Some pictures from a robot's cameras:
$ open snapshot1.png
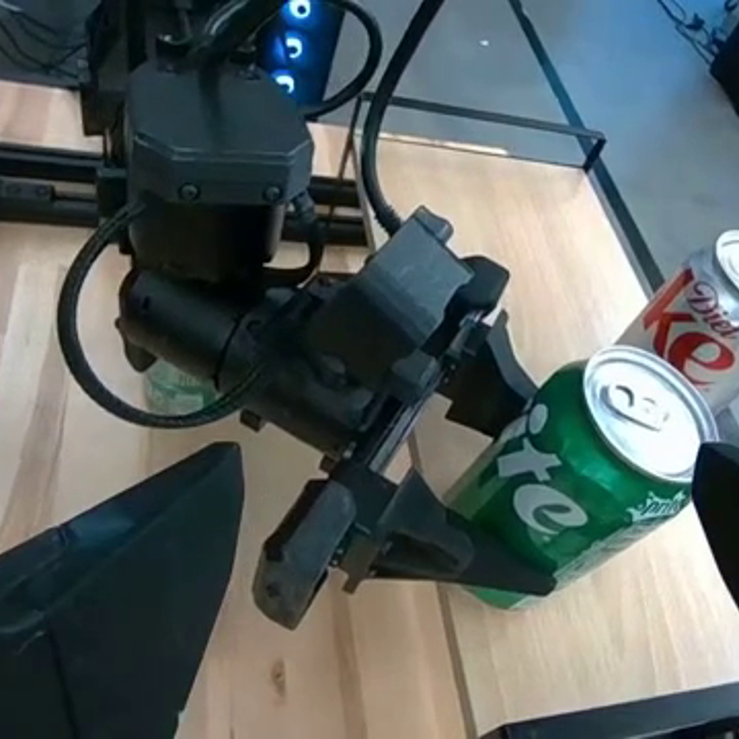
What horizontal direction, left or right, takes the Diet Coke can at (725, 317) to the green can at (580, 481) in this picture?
Left
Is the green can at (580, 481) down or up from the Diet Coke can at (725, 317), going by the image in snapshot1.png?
Down
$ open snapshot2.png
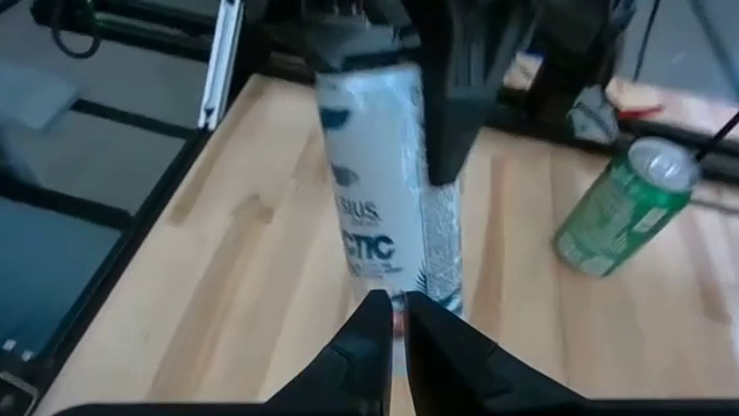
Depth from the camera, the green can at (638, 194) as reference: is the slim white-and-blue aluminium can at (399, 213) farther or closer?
Closer
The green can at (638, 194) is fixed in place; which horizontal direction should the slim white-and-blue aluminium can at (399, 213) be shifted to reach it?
Right
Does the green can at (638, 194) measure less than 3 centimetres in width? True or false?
False
